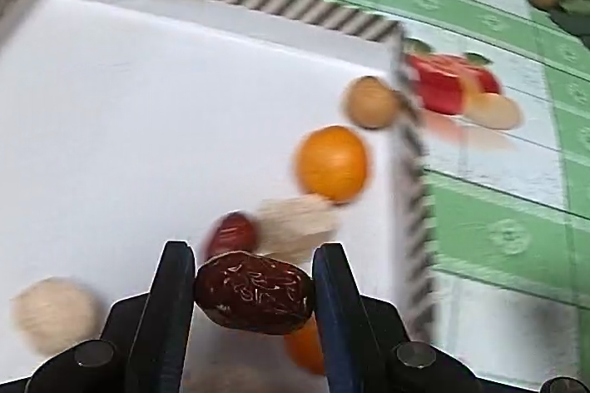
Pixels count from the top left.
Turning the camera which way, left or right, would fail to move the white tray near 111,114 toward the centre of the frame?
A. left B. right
B
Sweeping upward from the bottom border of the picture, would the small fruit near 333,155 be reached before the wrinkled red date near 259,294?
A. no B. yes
A
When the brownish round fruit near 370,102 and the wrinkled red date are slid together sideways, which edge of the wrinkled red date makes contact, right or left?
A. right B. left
A
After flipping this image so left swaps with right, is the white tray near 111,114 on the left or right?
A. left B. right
B
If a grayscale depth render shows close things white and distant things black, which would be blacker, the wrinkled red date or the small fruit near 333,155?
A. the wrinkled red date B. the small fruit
B
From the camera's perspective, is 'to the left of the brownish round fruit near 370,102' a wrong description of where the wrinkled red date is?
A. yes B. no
B
